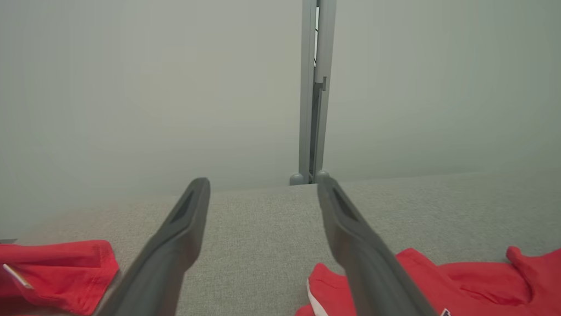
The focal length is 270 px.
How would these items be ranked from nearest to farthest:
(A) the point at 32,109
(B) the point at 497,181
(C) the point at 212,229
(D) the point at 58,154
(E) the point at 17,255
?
(E) the point at 17,255
(C) the point at 212,229
(B) the point at 497,181
(A) the point at 32,109
(D) the point at 58,154

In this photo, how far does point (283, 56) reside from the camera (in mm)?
635

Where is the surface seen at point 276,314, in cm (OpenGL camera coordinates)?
(-0.4, -14.3, -24.2)

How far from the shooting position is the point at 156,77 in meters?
0.621

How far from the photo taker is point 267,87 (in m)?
0.661

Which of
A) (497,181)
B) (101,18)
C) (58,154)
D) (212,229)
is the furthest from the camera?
(58,154)

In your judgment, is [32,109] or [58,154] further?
[58,154]

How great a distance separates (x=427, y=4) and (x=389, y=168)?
0.420 meters

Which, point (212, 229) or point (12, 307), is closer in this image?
point (12, 307)

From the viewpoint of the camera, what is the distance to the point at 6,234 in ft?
2.491

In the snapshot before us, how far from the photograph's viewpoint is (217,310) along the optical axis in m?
0.245

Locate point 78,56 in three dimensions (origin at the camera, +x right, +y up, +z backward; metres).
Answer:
(-0.454, 0.229, -0.581)

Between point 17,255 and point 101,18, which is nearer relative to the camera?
point 17,255

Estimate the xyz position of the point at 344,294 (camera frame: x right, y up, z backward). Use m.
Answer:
(0.056, -0.119, -0.234)

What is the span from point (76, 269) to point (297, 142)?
56.3 centimetres

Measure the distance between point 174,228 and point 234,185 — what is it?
0.700m

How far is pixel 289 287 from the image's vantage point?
26.8 centimetres

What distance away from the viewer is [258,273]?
28.4cm

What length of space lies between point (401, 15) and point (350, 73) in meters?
0.163

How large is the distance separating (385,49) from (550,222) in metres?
0.469

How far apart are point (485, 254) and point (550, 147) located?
791 mm

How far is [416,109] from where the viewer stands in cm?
73.0

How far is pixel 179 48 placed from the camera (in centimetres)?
60.1
